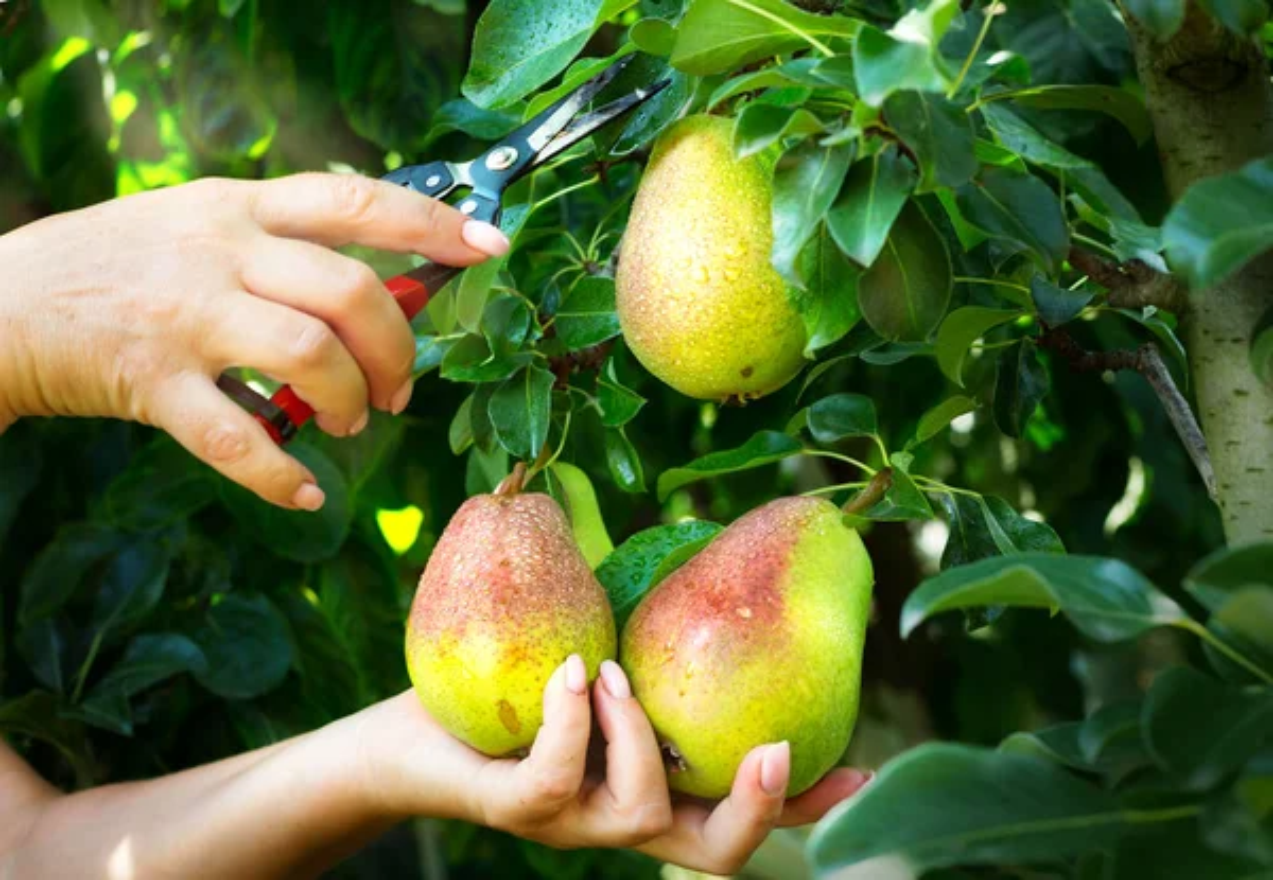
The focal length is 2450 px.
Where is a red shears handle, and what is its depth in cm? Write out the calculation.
Position in the image: (410, 306)
Edge pixels: (268, 431), (448, 266)
Apparent size = √((448 - 268)² + (431 - 266)²) = 244 px
True size ≈ 8.0 cm
Distance from the camera = focal length · true size / apparent size = 2450 · 8.0 / 244 = 80.3 cm
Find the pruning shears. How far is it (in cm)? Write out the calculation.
Position in the image: (472, 204)
Edge pixels: (251, 412), (633, 56)
Apparent size = √((633 - 251)² + (412 - 56)²) = 522 px
True size ≈ 17.3 cm
Distance from the camera = focal length · true size / apparent size = 2450 · 17.3 / 522 = 81.2 cm
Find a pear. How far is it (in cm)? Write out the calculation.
Position in the image: (756, 645)
Edge pixels: (682, 789), (828, 501)
Apparent size = √((828 - 682)² + (789 - 501)²) = 323 px
True size ≈ 9.9 cm
Distance from the camera = focal length · true size / apparent size = 2450 · 9.9 / 323 = 75.1 cm
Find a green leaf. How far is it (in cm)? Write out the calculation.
Position in the image: (1051, 588)
Edge pixels: (919, 586), (1182, 611)
Apparent size = √((1182 - 919)² + (611 - 586)²) = 264 px
True size ≈ 6.7 cm
Distance from the camera = focal length · true size / apparent size = 2450 · 6.7 / 264 = 62.2 cm
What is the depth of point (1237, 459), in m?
0.759
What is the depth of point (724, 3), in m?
0.712
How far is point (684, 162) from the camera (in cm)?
75.8
